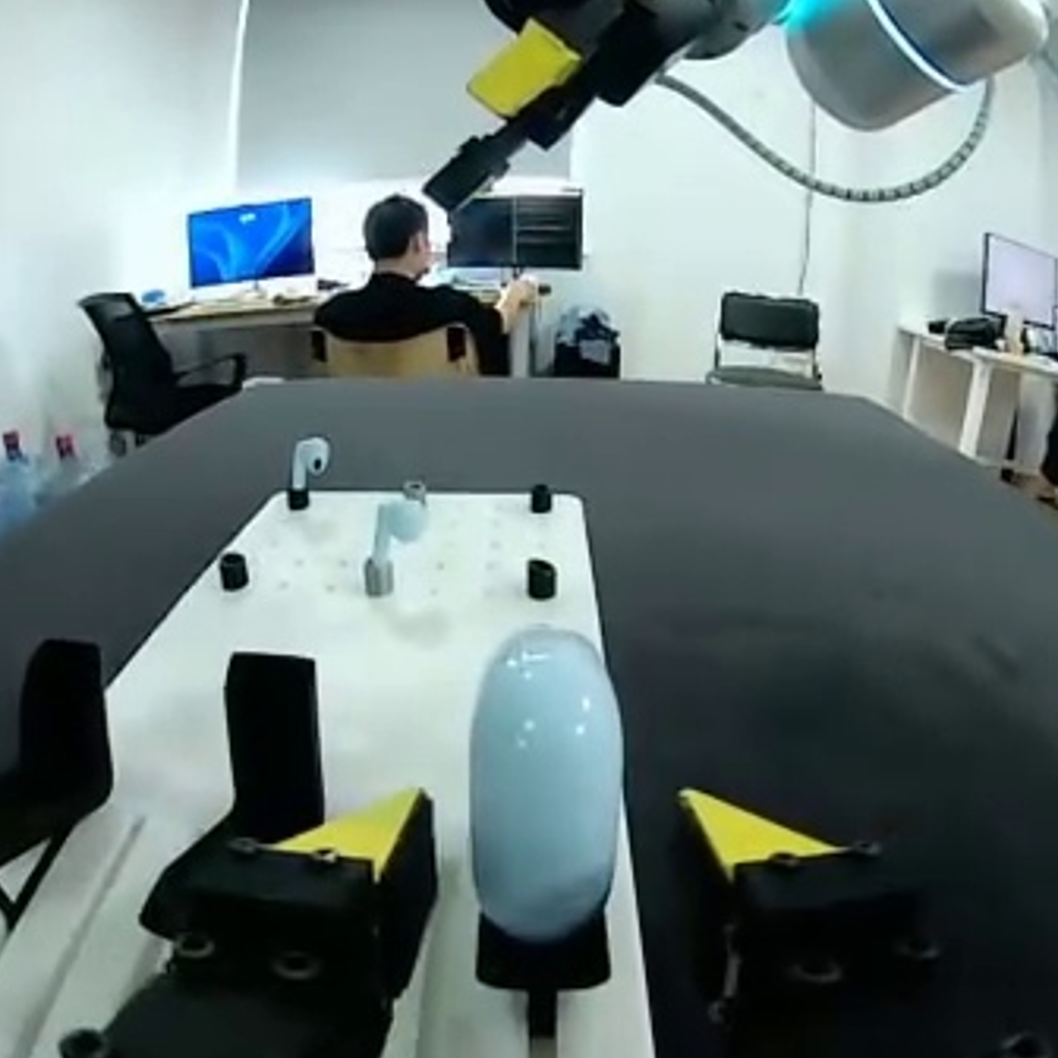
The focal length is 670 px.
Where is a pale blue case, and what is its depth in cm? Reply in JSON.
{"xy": [549, 760], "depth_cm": 8.8}
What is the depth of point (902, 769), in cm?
16.7
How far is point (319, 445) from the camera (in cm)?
29.6
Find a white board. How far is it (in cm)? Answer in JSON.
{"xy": [461, 606], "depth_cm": 23.6}
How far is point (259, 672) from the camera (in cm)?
13.3
